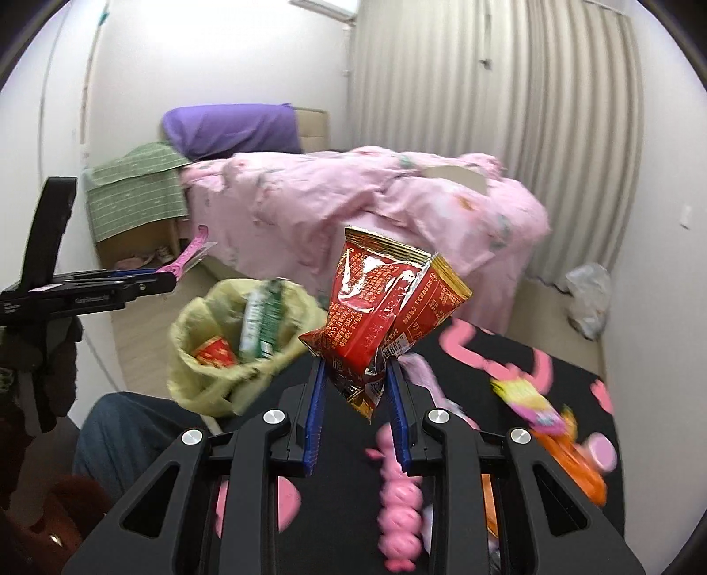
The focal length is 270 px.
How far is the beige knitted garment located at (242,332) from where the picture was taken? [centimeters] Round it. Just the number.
No beige knitted garment visible.
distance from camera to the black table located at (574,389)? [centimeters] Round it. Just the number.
33
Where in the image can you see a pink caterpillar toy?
(397,500)
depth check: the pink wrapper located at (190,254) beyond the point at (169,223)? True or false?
False.
